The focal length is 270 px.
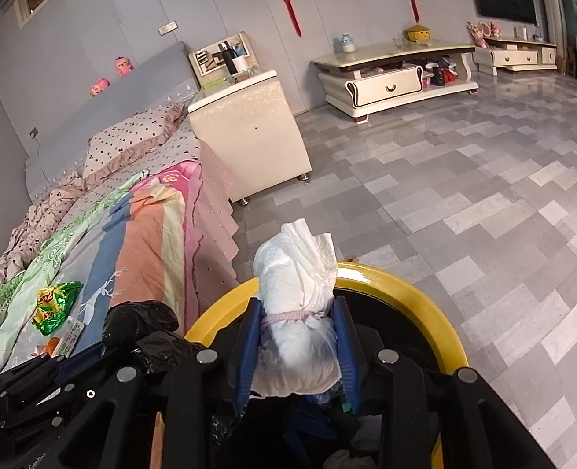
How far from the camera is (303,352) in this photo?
9.7cm

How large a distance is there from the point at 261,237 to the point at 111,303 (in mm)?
854

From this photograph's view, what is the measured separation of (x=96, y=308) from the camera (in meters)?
0.393

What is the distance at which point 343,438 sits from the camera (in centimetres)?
31.6

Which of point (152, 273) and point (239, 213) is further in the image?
point (239, 213)

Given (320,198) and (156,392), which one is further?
(320,198)

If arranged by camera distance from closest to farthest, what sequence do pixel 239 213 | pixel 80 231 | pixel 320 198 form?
pixel 80 231
pixel 320 198
pixel 239 213

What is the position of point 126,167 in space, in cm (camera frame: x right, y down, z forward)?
(-104.8, -43.6, 149.1)

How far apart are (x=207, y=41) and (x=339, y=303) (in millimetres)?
2399

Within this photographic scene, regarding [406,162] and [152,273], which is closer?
[152,273]

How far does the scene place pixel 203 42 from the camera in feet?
5.716

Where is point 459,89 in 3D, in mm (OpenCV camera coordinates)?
(1420, -1224, 1687)

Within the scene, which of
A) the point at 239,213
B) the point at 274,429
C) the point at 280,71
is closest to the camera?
the point at 274,429

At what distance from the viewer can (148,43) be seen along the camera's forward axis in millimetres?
1609

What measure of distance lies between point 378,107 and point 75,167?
7.996 feet

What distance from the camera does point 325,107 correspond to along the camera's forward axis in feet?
7.272

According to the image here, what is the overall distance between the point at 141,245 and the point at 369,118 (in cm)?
180.7

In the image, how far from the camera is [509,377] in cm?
46.0

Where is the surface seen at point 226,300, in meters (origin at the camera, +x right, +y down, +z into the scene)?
(-0.067, 0.070, 0.279)

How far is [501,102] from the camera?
1.499 m

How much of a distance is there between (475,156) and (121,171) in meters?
2.080

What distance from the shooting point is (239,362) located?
8.0 centimetres

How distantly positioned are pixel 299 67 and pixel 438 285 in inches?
82.73
